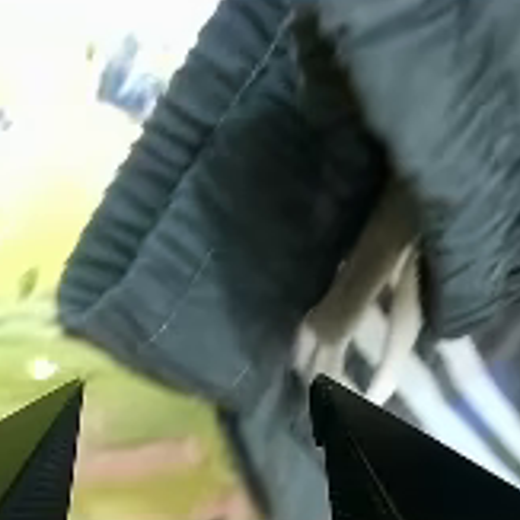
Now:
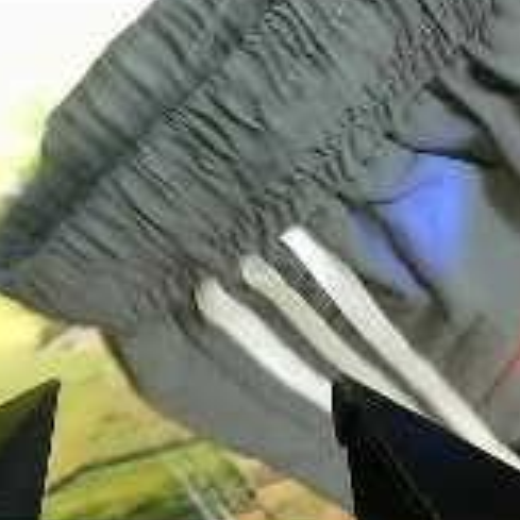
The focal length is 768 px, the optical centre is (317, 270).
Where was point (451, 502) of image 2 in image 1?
on the gripper
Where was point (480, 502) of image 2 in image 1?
on the gripper
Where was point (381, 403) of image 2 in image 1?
on the gripper
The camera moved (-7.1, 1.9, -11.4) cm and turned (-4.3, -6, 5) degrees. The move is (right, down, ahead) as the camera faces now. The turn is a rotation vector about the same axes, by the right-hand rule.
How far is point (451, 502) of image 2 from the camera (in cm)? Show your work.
Same point in image 1: it moves with the camera, so can't triangulate
Estimated depth ≈ 10.9 cm
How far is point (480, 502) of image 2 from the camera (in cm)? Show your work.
Same point in image 1: it moves with the camera, so can't triangulate
Estimated depth ≈ 10.7 cm
